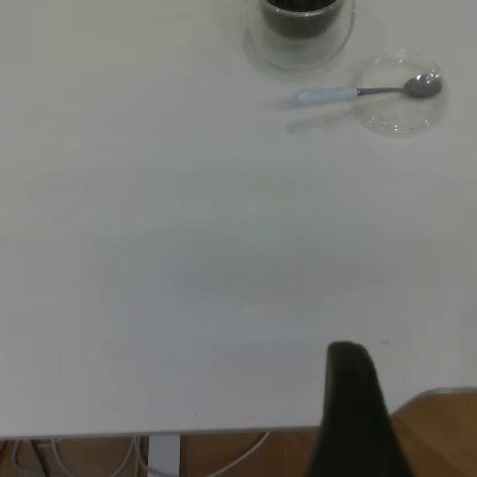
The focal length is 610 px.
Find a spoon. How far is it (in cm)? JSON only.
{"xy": [426, 84], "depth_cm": 56.8}
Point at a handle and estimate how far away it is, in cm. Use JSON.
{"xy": [325, 94], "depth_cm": 57.2}
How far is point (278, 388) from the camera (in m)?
0.46
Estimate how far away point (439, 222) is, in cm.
51.4
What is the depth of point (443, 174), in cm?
53.3
